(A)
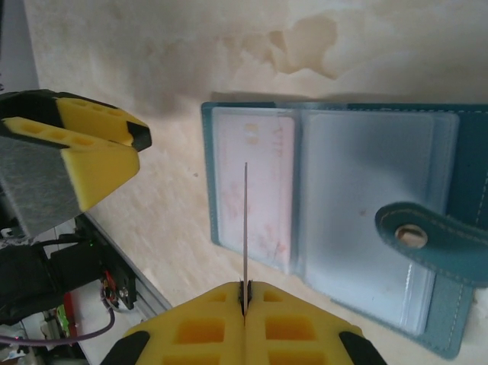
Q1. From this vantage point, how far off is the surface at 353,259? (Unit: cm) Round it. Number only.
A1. 14

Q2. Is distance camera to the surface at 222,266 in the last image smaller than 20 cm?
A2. No.

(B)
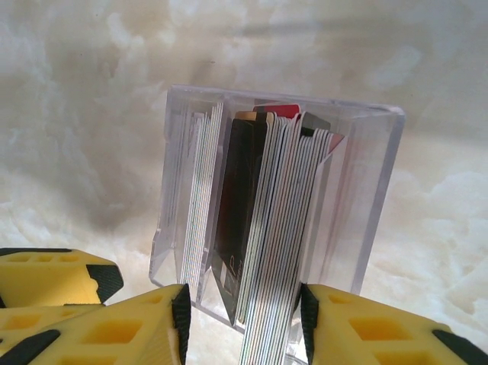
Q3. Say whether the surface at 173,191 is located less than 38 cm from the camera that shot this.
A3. Yes.

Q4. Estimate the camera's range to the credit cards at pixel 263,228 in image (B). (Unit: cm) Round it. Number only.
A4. 9

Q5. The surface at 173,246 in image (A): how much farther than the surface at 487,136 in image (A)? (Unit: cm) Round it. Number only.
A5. 20

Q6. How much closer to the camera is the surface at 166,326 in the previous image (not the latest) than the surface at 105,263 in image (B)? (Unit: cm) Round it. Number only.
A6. 10

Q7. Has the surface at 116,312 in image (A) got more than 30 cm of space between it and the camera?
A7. Yes.

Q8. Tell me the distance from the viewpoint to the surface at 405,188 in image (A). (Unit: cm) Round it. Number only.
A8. 12

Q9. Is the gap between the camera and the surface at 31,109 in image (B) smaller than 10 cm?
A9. No.

